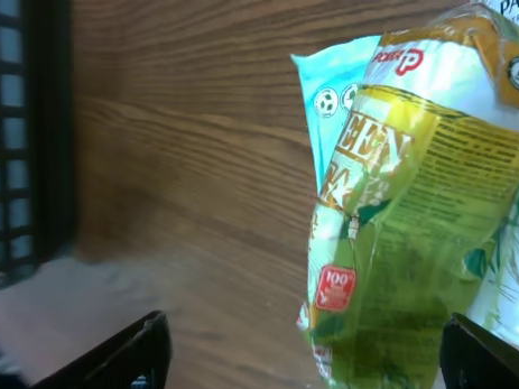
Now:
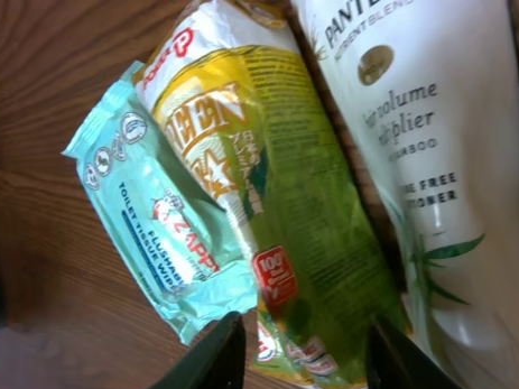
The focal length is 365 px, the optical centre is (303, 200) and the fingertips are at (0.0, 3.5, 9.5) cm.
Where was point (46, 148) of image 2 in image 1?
[179, 84]
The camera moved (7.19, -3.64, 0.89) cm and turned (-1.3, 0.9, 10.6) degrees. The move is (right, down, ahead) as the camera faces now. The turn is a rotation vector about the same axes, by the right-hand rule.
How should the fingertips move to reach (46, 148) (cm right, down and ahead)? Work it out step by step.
Same point in image 1: (179, 84)
Lens distortion: small
Without the rotation = (179, 84) rotated by (1.3, -0.9, -10.6) degrees = (151, 100)
Shift in x = 151 − 46 = 105 px
Pixels from centre = 151 − 303 = -152 px
Depth = (focal length × move right − pixels from centre × move ahead) ÷ shift = (365 × 7.19 − (-152) × 0.89) ÷ 105 = (2624.35 − (-135.28)) ÷ 105 = 2759.63 ÷ 105 = 26.3 cm
Right of the camera ≈ -18.8 cm
Down from the camera ≈ -3.8 cm
From the fingertips = (right, down, depth) − fingertips = (-18.8, -3.8, 26.3) − (0.0, 3.5, 9.5) = (-18.8, -7.3, 16.8) cm
Between the fingers? no
